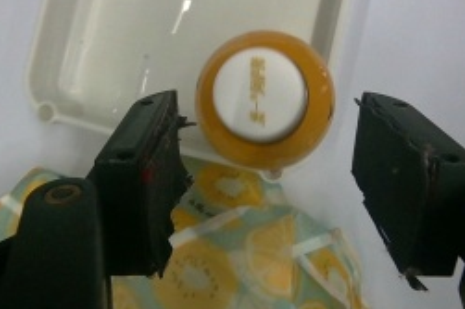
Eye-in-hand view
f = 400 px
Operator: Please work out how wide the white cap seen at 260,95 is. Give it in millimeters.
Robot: 30
